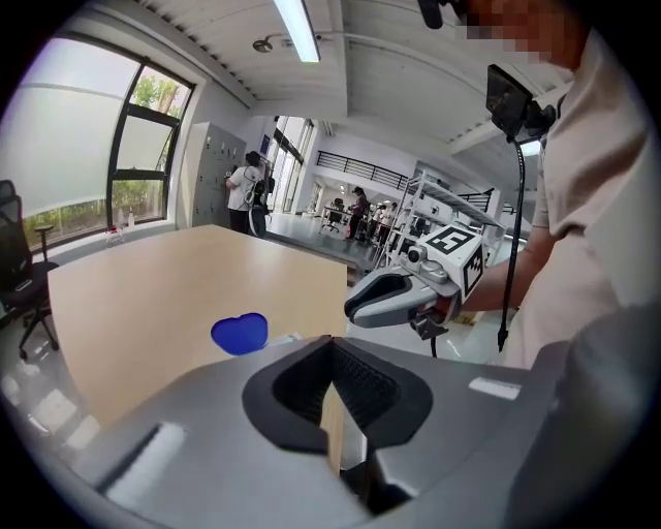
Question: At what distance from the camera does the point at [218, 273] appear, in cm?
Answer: That's 49.2 cm.

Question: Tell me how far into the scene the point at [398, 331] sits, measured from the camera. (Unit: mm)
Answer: Roughly 1749 mm from the viewpoint.

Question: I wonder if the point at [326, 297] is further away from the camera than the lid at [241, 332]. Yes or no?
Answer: Yes.

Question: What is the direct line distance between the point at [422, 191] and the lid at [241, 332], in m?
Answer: ~3.138 m

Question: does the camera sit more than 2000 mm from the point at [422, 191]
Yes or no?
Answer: Yes.

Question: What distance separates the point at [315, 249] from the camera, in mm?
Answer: Roughly 3084 mm.

